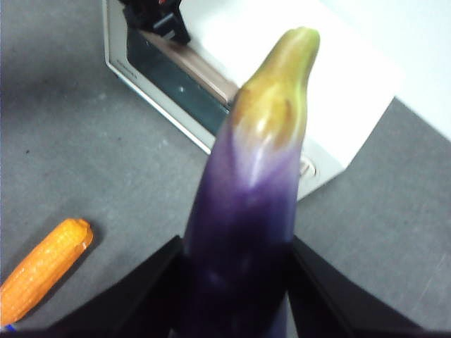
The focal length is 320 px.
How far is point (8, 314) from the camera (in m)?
0.332
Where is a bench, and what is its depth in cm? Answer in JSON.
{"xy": [78, 162], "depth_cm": 45.4}
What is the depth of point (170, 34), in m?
0.343
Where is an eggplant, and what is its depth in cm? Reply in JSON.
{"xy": [250, 212], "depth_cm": 8.7}
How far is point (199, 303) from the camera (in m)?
0.087
